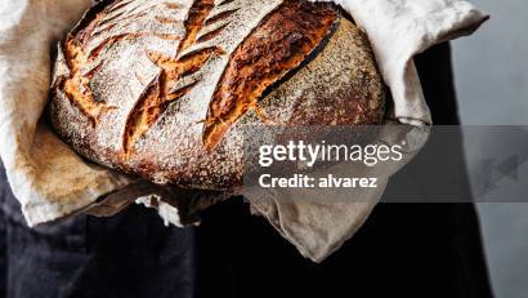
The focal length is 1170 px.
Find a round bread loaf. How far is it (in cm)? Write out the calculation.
Location: (205, 78)
Edge pixels: (50, 101), (372, 57)
Apparent size = sqrt((372 - 50)^2 + (101 - 57)^2) = 325 px
Actual size: about 27.0 cm
Distance = focal length * actual size / apparent size = 1170 * 27.0 / 325 = 97.2 cm
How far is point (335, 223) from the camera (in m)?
1.00
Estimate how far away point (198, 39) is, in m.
0.98
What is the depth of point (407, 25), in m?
0.97
